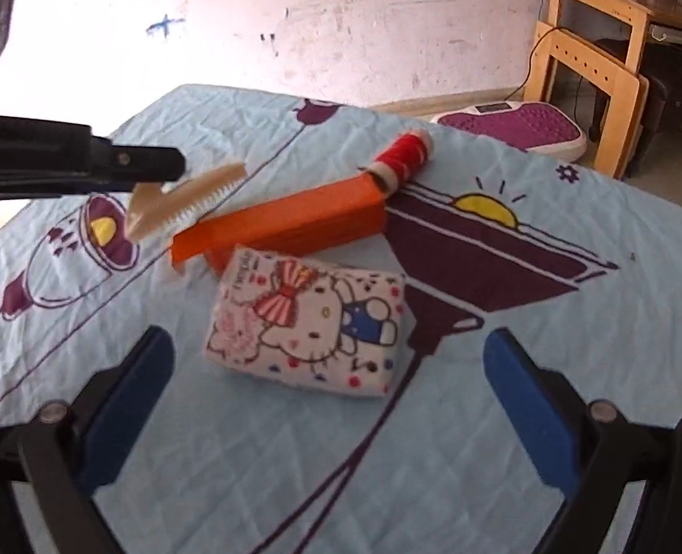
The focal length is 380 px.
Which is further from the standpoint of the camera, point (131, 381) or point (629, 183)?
point (629, 183)

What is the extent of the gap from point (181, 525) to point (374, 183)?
0.640 feet

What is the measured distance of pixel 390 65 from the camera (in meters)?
1.395

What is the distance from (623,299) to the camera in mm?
160

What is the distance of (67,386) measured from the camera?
0.157m

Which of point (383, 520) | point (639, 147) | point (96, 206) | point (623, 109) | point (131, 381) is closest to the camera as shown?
point (131, 381)

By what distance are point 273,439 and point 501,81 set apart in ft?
6.142

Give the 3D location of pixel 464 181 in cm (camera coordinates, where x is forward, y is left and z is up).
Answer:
(22.2, -7.7, 5.8)

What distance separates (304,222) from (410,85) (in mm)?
1560

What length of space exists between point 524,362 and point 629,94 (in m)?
1.473

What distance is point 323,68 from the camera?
1357 millimetres

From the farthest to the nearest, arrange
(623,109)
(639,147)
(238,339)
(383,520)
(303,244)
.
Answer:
(639,147) > (623,109) > (303,244) > (238,339) > (383,520)

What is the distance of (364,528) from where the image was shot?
0.119 meters

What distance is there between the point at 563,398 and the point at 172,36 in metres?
1.528

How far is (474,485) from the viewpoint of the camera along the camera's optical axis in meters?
0.124

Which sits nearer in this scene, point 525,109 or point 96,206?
point 96,206

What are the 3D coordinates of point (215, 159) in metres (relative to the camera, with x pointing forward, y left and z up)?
(0.263, 0.093, 0.086)

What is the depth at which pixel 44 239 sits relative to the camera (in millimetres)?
230

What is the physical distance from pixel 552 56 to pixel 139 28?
68.87 inches

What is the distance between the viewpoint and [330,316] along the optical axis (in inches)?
5.89

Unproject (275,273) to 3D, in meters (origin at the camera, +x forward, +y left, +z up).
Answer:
(0.157, 0.027, 0.001)

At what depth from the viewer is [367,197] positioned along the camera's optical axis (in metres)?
0.188

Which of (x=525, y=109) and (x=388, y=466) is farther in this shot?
(x=525, y=109)
